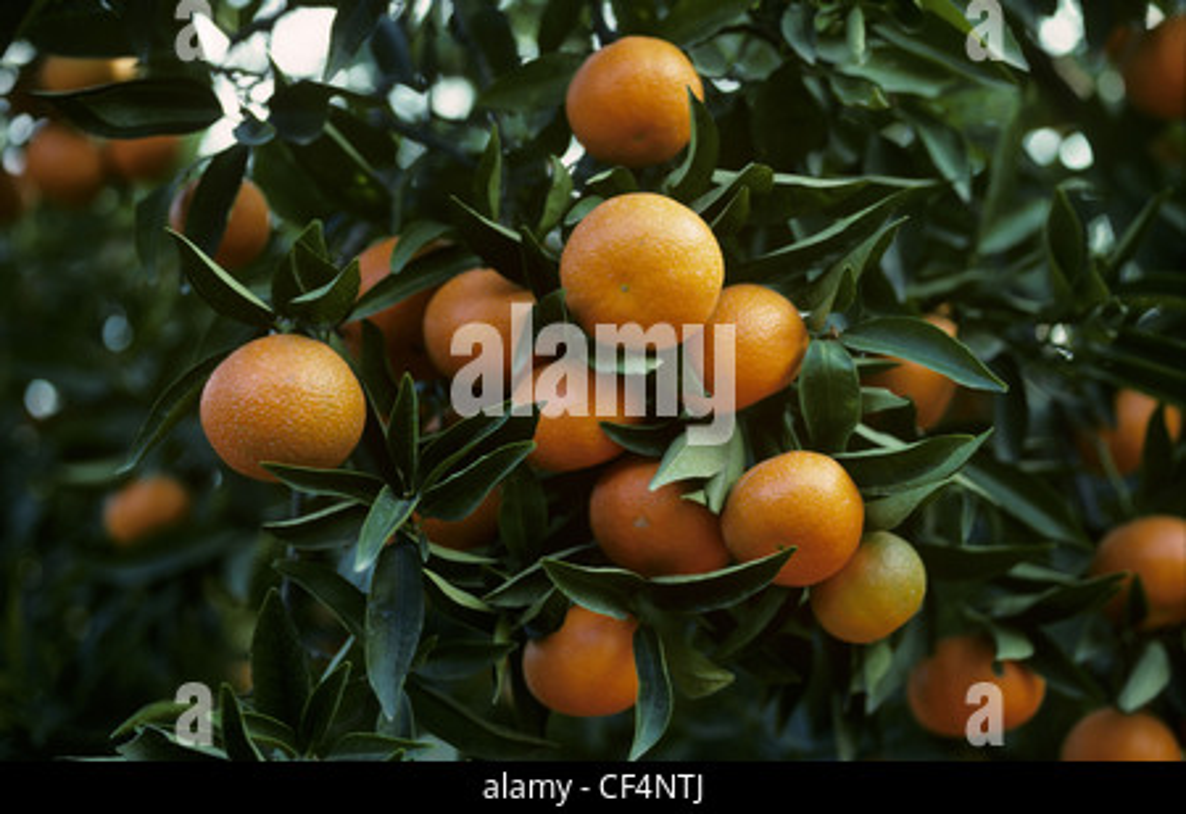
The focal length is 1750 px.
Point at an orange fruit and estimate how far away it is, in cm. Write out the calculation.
Pixel: (283, 407)
Edge pixels: (201, 412), (365, 401)
Apparent span = √((365 − 201)² + (412 − 401)²) = 164 px
Real span ≈ 6.0 cm
Depth = focal length × real span ÷ apparent span = 1750 × 6.0 ÷ 164 = 64.0 cm
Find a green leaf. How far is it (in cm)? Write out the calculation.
Pixel: (141, 106)
Edge pixels: (38, 96), (220, 106)
Apparent span = √((220 − 38)² + (106 − 96)²) = 182 px
Real span ≈ 7.7 cm
Depth = focal length × real span ÷ apparent span = 1750 × 7.7 ÷ 182 = 74.0 cm
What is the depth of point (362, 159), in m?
0.794
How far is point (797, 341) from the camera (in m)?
0.666
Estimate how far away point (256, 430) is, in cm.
64.0
